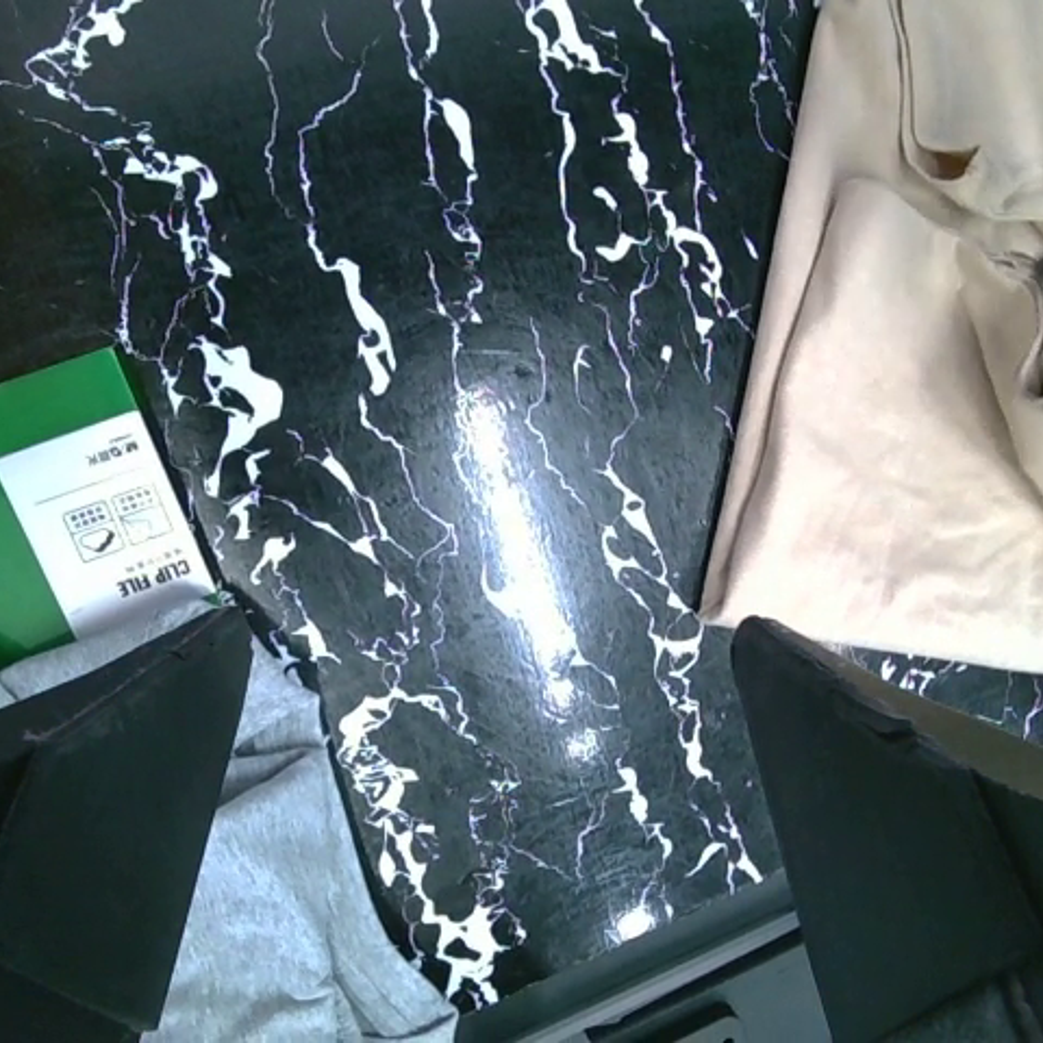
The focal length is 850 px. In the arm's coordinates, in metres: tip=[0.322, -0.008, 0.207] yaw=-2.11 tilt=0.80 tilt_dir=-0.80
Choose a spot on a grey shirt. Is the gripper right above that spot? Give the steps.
Grey shirt: at (294, 935)
Spot straight below the gripper: (369, 528)
Offset right in the picture ≈ -0.032 m
Offset up in the picture ≈ -0.141 m
Picture right, in the arm's axes = (cos(yaw), sin(yaw)) = (cos(-2.11), sin(-2.11)) = (-0.513, -0.858)
Picture up, in the arm's axes = (-sin(yaw), cos(yaw)) = (0.858, -0.513)
Move = offset right × picture right + offset up × picture up = -0.032 × (-0.513, -0.858) + (-0.141) × (0.858, -0.513) = (-0.105, 0.100) m
Goal = tip + move = (0.322, -0.008) + (-0.105, 0.100) = (0.217, 0.092) m
Length of the move = √((-0.105)² + 0.100²) = 0.145 m
Lined up (within 0.02 m)? 0.145 ≥ 0.02, so no
